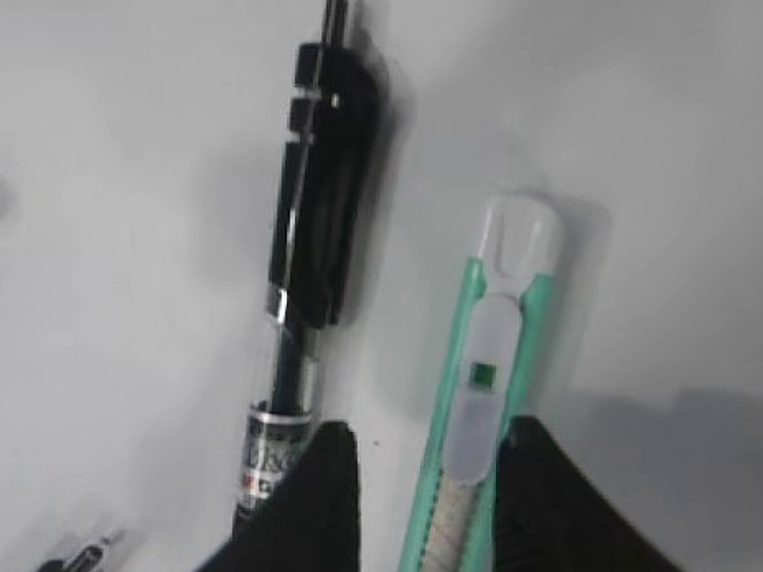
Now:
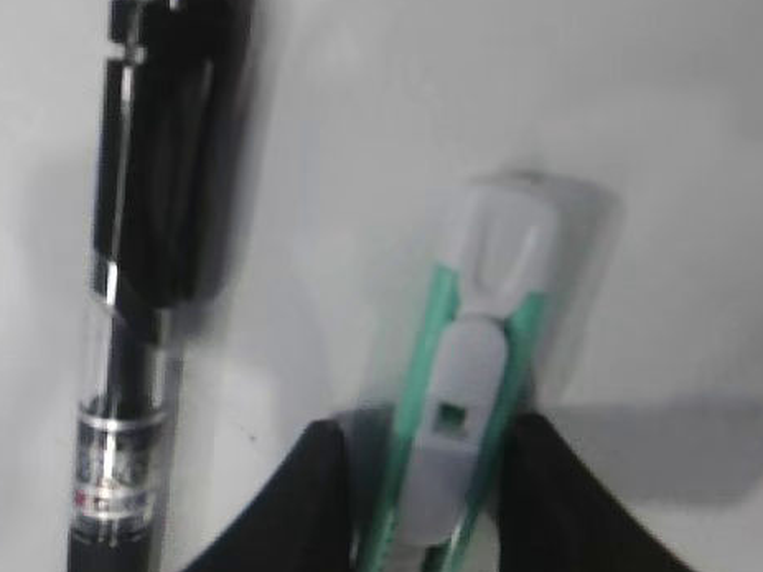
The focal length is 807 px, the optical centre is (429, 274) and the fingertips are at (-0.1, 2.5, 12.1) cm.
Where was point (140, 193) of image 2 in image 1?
[306, 239]
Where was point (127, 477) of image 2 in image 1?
[284, 463]
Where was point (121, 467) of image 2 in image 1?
[280, 455]
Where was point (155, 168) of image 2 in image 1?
[317, 222]
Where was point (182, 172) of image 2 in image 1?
[335, 225]
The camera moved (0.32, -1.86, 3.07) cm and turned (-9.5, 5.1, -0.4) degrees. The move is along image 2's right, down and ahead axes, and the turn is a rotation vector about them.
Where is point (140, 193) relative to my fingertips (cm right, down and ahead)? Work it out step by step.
Same point in image 1: (306, 239)
Lens distortion: small
Without the rotation = (306, 239) rotated by (9.5, -5.1, 0.4) degrees = (228, 100)
Disparity in y = 100 − 193 = -93 px
Pixels from centre = 100 − 274 = -174 px
Depth = (focal length × move down − pixels from centre × move ahead) ÷ disparity = (807 × (-1.86) − (-174) × 3.07) ÷ (-93) = (-1501.02 − (-534.18)) ÷ (-93) = -966.84 ÷ (-93) = 10.4 cm
Right of the camera = (x − centre x) × depth ÷ focal length = (140 − 429) × 10.4 ÷ 807 = -3.7 cm
Down from the camera = (y − centre y) × depth ÷ focal length = (193 − 274) × 10.4 ÷ 807 = -1.0 cm
From the fingertips = (right, down, depth) − fingertips = (-3.7, -1.0, 10.4) − (-0.1, 2.5, 12.1) = (-3.6, -3.5, -1.7) cm
Between the fingers? no
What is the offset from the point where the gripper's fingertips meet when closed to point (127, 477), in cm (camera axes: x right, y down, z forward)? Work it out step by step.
Same point in image 1: (284, 463)
Lens distortion: small
Without the rotation = (284, 463) rotated by (9.5, -5.1, 0.4) degrees = (212, 327)
Disparity in y = 327 − 477 = -150 px
Pixels from centre = 327 − 274 = 53 px
Depth = (focal length × move down − pixels from centre × move ahead) ÷ disparity = (807 × (-1.86) − 53 × 3.07) ÷ (-150) = (-1501.02 − 162.71) ÷ (-150) = -1663.73 ÷ (-150) = 11.1 cm
Right of the camera = (x − centre x) × depth ÷ focal length = (127 − 429) × 11.1 ÷ 807 = -4.2 cm
Down from the camera = (y − centre y) × depth ÷ focal length = (477 − 274) × 11.1 ÷ 807 = 2.8 cm
From the fingertips = (right, down, depth) − fingertips = (-4.2, 2.8, 11.1) − (-0.1, 2.5, 12.1) = (-4.1, 0.3, -1.0) cm
Between the fingers? maybe
